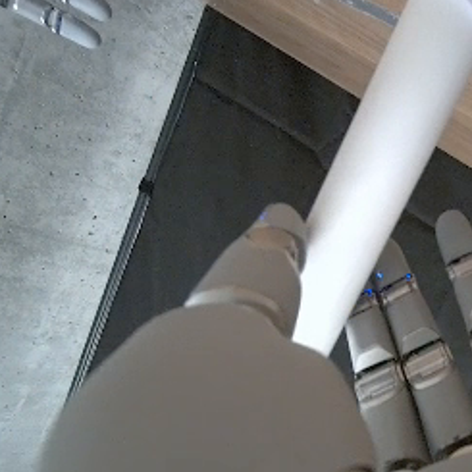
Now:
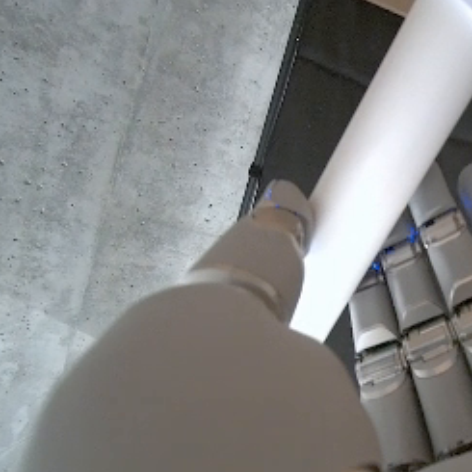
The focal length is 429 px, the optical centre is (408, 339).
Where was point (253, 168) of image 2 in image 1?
[144, 183]
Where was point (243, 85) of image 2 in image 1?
[136, 100]
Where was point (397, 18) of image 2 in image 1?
[291, 58]
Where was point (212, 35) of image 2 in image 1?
[101, 47]
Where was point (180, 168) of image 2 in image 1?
[58, 177]
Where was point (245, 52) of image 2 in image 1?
[139, 68]
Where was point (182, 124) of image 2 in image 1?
[62, 131]
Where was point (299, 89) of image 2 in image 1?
[195, 111]
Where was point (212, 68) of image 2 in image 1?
[100, 79]
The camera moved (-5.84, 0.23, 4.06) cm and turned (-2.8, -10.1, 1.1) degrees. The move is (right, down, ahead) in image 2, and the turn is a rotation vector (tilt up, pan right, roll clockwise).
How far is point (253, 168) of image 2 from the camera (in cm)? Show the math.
In image 1: (144, 183)
Lens distortion: small, but non-square pixels can throw off triangulation
Depth by eye ≈ 87.3 cm
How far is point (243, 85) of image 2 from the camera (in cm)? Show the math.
In image 1: (136, 100)
Lens distortion: small, but non-square pixels can throw off triangulation
Depth by eye ≈ 84.5 cm
